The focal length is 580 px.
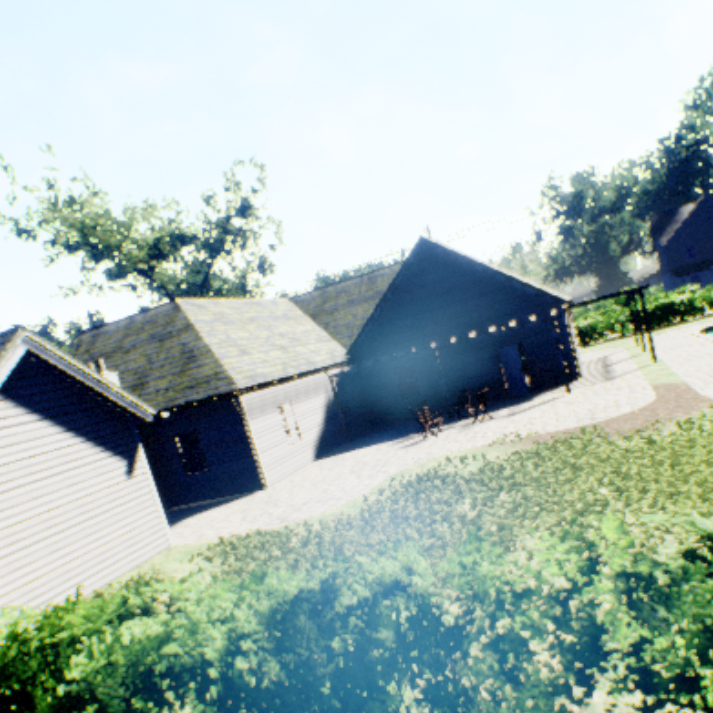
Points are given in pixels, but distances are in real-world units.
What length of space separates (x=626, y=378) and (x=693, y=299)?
22.0 m

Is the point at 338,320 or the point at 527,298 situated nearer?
the point at 527,298

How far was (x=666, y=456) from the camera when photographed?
34.5 feet

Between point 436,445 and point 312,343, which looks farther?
point 312,343

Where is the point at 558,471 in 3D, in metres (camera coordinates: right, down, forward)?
(4.18, 2.41, 11.59)

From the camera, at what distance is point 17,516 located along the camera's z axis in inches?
459

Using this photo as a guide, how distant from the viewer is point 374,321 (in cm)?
2770

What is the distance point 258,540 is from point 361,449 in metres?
9.76

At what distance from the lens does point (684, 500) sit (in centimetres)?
821

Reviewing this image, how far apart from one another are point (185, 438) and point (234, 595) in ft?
55.4

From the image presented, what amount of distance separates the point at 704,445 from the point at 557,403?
32.0ft

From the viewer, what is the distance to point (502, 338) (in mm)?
25960

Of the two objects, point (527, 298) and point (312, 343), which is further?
point (312, 343)

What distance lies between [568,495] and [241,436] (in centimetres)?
1225

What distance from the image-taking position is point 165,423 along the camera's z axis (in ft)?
68.0

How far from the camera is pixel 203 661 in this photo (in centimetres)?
416

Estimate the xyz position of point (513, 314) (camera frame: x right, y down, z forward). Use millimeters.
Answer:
(6930, -1708, 25690)

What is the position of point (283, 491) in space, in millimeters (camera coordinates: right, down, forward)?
(-2284, 4339, 18193)

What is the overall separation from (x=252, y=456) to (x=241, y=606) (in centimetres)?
1518

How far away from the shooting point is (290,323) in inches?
1183

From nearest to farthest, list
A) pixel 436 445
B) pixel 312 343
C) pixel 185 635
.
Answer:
pixel 185 635 < pixel 436 445 < pixel 312 343

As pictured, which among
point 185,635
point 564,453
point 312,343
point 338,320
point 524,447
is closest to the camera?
point 185,635

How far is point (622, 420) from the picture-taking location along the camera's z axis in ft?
49.0
